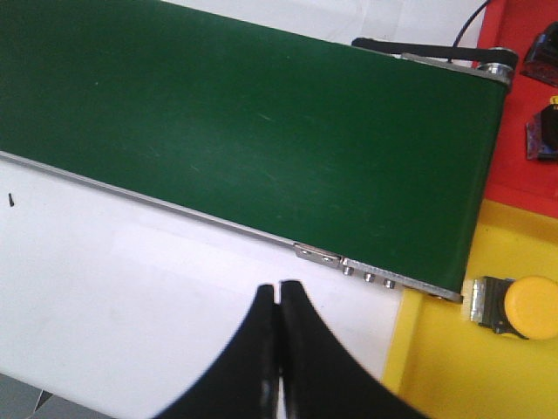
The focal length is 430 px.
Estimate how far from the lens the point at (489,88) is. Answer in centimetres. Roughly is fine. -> 29 cm
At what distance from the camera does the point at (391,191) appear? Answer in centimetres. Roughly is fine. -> 29 cm
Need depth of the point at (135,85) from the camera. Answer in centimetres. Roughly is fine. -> 32 cm
